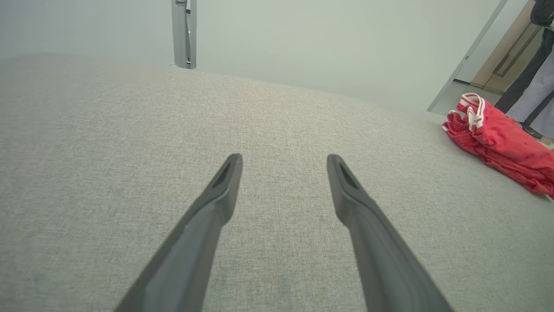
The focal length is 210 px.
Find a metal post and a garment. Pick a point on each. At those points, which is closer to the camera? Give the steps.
Metal post: pixel (183, 32), depth: about 58.9 cm
Garment: pixel (502, 147), depth: about 32.8 cm
Compare the depths: 32.8 < 58.9
Closer to the camera: garment
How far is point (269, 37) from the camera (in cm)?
62.9
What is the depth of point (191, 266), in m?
0.062
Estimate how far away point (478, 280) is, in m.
0.194
